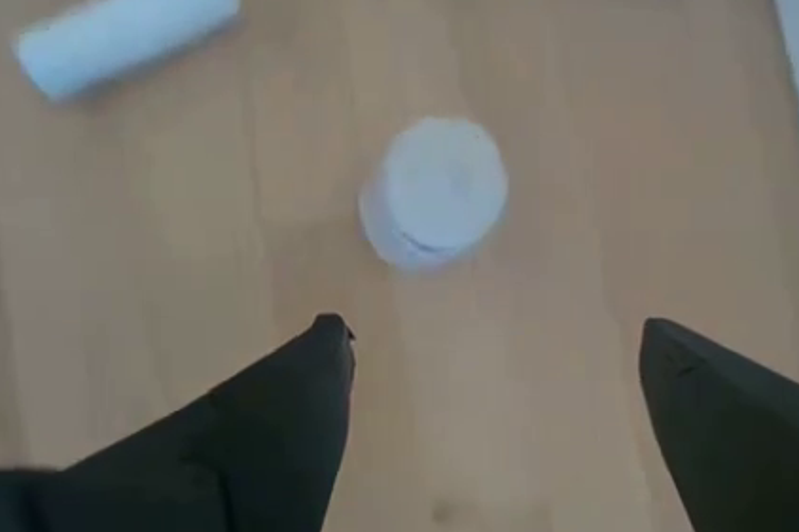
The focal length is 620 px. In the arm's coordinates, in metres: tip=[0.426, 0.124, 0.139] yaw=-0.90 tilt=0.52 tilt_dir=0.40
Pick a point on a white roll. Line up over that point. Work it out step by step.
White roll: pixel (152, 16)
Where the gripper would land: (424, 332)
Error right in the image ≈ -0.104 m
Error up in the image ≈ 0.114 m
Image right, in the arm's axes = (cos(yaw), sin(yaw)) = (cos(-0.90), sin(-0.90)) = (0.622, -0.783)
Image up, in the arm's axes = (-sin(yaw), cos(yaw)) = (0.783, 0.622)
Move = error right * image right + error up * image up = -0.104 * (0.622, -0.783) + 0.114 * (0.783, 0.622) = (0.025, 0.152) m
New position = tip + move = (0.426, 0.124) + (0.025, 0.152) = (0.451, 0.276) m
Distance to move = sqrt(0.025^2 + 0.152^2) = 0.154 m
Lined up before the move (within 0.02 m)? 0.154 >= 0.02, so no
